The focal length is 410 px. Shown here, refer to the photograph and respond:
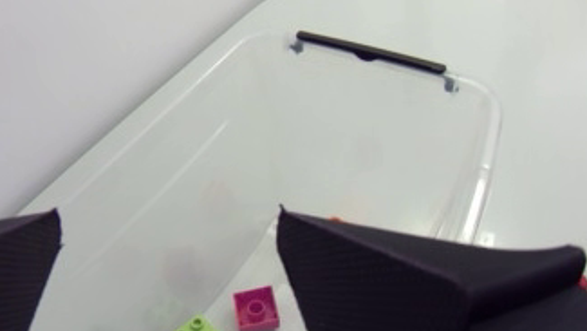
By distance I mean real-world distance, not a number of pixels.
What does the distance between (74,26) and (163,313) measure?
0.343 m

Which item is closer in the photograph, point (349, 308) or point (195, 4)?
point (349, 308)

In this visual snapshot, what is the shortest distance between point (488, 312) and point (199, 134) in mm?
234

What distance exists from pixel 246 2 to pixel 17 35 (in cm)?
42.6

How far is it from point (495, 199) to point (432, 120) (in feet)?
0.608

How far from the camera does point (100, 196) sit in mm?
207

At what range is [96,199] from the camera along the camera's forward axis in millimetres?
206

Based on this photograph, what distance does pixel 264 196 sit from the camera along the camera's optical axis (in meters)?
0.361

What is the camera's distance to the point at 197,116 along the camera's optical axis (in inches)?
10.16

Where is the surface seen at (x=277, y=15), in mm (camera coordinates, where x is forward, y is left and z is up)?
(663, 20, 251)

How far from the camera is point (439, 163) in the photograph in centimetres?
27.6

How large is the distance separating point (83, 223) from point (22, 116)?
280 mm

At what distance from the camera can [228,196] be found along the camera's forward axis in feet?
1.021

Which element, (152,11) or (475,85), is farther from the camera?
(152,11)

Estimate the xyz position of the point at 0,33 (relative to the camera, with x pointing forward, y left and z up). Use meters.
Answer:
(0.329, 0.298, 0.135)

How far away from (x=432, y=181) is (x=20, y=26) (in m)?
0.424

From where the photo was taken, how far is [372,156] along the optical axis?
308 mm

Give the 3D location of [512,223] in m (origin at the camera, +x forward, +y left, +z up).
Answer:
(0.367, -0.223, -0.062)

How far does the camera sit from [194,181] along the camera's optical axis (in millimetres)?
272

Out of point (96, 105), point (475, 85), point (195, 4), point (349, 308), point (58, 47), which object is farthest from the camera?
point (195, 4)

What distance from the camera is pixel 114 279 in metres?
0.231

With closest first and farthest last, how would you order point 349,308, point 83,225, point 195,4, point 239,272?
point 349,308, point 83,225, point 239,272, point 195,4

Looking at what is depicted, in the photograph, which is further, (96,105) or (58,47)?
(96,105)
